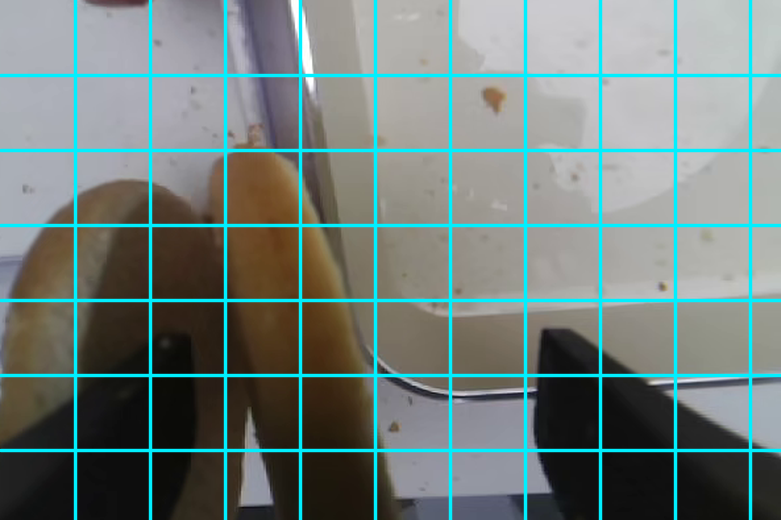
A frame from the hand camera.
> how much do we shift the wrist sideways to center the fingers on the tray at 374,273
Taken left-right from the claw, the tray at 374,273 is located 0.3 cm to the right.
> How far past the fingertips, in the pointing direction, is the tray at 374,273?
Measured along the approach axis, the fingertips are short of the tray at 374,273 by 5.8 cm.
